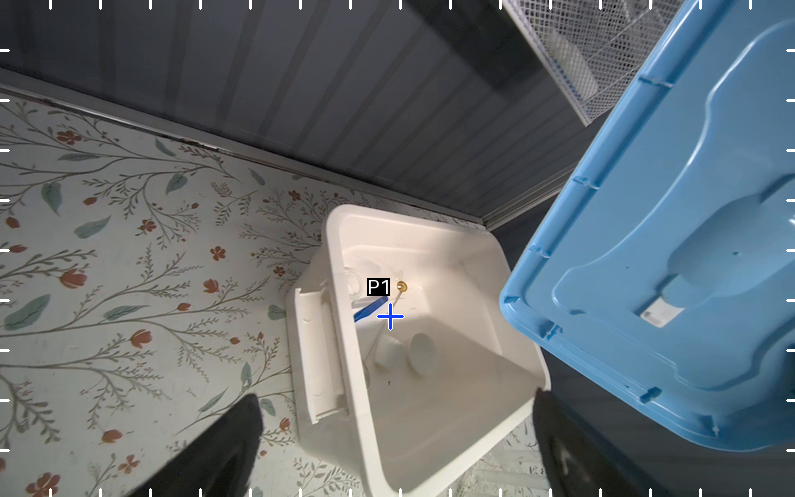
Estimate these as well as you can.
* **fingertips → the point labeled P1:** 38.6 centimetres
